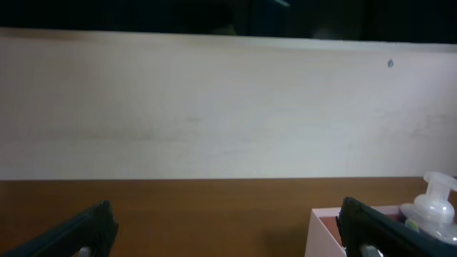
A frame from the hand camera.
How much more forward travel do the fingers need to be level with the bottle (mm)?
164 mm
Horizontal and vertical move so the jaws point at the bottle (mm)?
right 278 mm, down 175 mm
